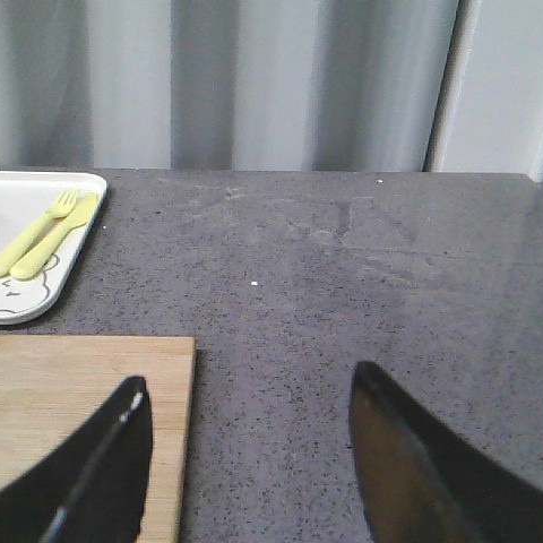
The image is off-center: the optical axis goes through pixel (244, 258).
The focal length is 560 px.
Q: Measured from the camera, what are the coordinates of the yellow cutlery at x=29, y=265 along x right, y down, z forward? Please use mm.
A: (-187, 6, 488)
